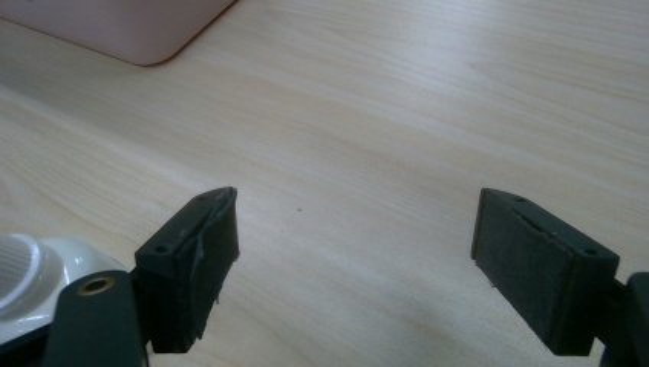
| viewer distance to point (600,326) (centimetres) | 7 |
| depth to point (484,106) (centimetres) | 19 |
| point (28,222) depth (centimetres) | 16 |
| point (530,74) vs point (332,282) nearer | point (332,282) |
